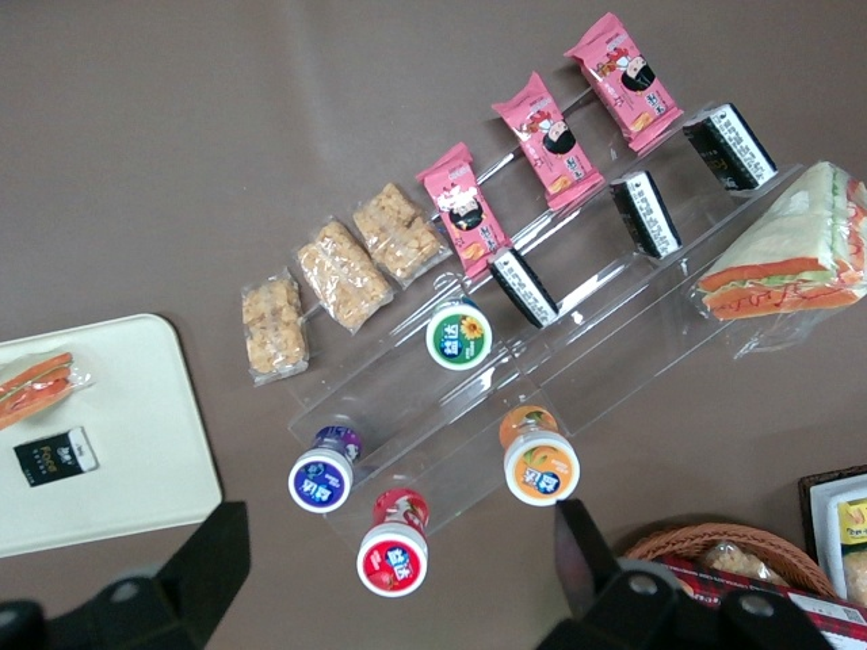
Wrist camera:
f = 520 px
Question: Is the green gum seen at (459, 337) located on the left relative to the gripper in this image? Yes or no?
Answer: no

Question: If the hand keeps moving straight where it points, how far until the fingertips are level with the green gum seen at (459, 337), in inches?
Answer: around 11.1 in

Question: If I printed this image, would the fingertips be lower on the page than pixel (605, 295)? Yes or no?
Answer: yes

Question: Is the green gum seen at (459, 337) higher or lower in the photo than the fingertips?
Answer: higher

